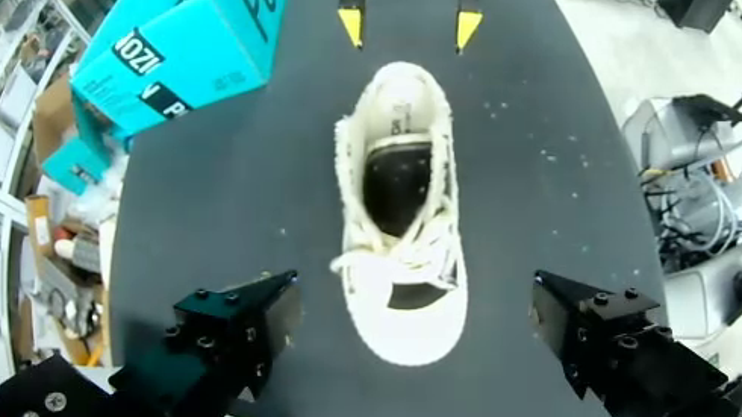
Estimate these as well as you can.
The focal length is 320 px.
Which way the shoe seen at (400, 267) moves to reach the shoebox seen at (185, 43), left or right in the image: left.
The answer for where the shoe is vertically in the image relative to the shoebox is down.
